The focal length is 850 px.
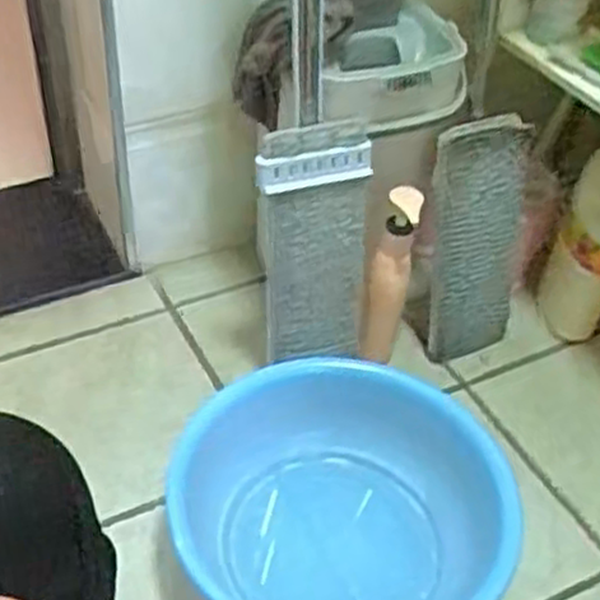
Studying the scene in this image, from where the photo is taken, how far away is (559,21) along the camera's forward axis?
42.57 inches

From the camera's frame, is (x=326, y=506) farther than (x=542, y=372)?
No

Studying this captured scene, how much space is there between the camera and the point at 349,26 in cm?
106.0

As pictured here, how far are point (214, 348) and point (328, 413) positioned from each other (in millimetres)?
217

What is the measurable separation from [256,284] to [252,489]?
0.33m

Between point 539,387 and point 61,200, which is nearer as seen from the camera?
point 539,387

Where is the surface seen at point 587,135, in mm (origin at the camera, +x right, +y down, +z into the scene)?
(482, -274, 1470)

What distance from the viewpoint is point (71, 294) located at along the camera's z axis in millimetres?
1238

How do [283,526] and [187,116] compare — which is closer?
[283,526]

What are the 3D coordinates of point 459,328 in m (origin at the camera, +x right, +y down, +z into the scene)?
(0.221, 0.040, 1.194)

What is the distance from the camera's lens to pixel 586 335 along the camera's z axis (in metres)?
1.22

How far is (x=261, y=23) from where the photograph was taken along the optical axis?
3.275ft

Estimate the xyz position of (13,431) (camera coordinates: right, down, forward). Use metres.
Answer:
(-0.158, 0.072, 0.457)

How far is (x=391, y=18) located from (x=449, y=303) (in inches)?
15.10

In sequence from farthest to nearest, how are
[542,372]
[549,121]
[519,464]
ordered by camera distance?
[549,121] > [542,372] > [519,464]

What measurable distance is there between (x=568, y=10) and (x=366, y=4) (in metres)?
0.25

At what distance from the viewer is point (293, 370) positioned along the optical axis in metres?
0.99

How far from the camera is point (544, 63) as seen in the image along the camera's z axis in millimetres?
1042

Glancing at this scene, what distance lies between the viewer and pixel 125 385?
1.10m

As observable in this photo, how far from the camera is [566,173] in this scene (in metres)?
1.40

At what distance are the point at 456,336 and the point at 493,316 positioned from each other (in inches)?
2.26

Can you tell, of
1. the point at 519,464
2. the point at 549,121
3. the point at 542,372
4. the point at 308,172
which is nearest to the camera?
the point at 308,172

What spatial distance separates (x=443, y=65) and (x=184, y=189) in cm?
39.9
